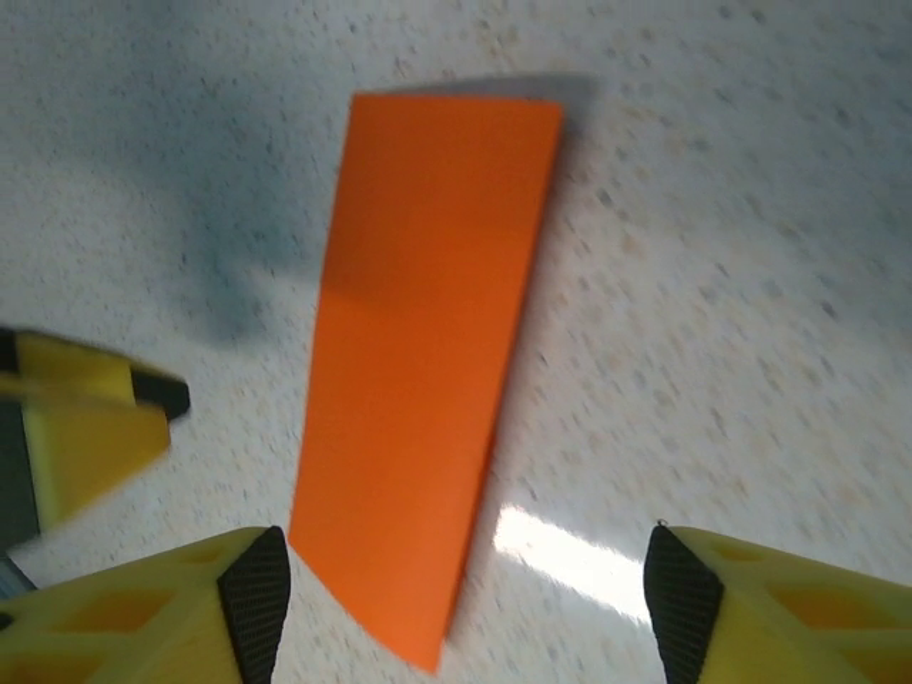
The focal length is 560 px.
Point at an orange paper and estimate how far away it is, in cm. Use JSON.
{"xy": [442, 191], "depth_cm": 19.1}
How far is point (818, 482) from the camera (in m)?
0.14
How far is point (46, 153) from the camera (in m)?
0.37
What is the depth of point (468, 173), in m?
0.18
